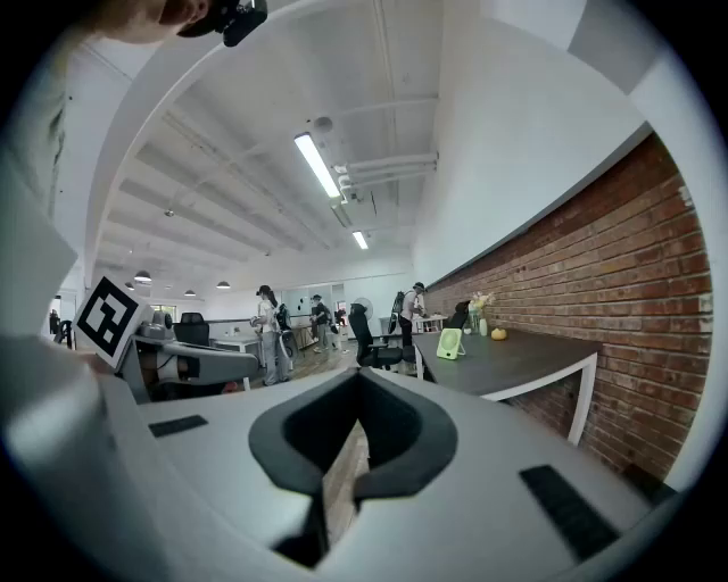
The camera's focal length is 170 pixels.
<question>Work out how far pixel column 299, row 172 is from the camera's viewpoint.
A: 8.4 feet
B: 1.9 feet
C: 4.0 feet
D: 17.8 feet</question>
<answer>A</answer>
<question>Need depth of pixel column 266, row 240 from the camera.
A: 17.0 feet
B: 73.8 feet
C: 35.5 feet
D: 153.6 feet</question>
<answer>A</answer>
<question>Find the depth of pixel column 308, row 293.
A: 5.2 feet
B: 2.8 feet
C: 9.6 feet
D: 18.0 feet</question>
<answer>D</answer>
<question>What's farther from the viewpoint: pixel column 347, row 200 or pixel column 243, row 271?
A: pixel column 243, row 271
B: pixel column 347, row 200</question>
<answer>A</answer>
